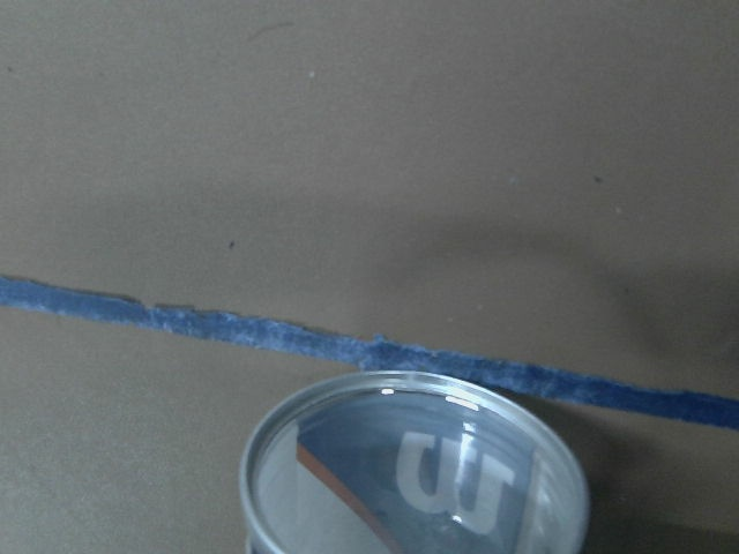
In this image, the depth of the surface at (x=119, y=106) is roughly 13.9 centimetres.
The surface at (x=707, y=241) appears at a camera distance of 13.2 centimetres.
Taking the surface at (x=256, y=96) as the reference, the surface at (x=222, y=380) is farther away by 3.1 centimetres.
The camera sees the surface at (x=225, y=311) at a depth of 15.6 centimetres.
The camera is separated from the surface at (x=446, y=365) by 15.3 centimetres.
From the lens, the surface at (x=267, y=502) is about 14.4 centimetres away.
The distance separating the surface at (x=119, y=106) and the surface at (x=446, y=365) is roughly 11.2 centimetres.
